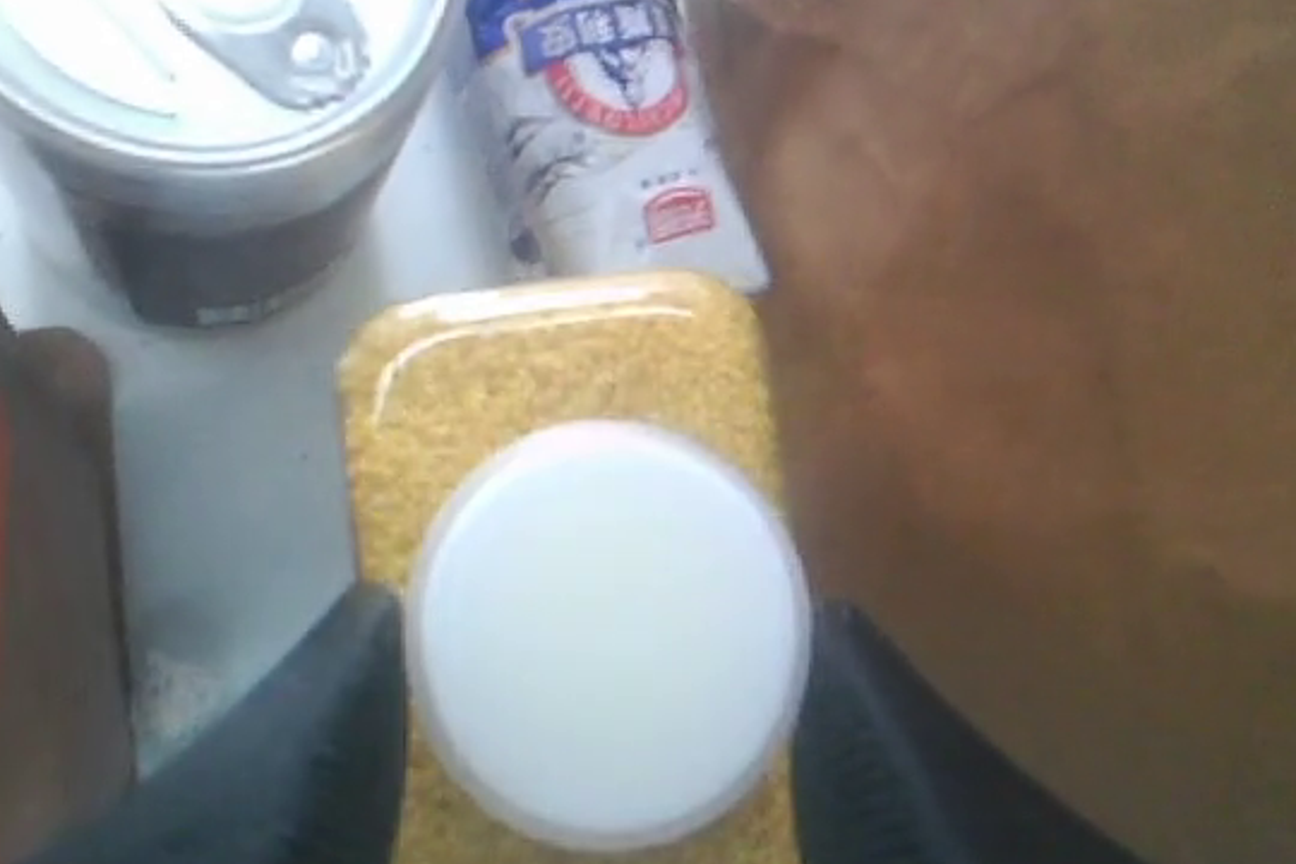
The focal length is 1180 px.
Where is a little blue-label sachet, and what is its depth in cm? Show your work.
Position in the image: (589, 80)
Endpoints: (477, 113), (690, 55)
Span in the image = √((690 − 477)² + (113 − 55)²) = 221 px
Real span ≈ 4.9 cm
Distance from the camera = focal length × real span / span in the image = 1180 × 4.9 / 221 = 26.2 cm
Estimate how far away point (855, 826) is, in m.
0.08
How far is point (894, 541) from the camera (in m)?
0.23
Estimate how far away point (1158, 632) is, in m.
0.17
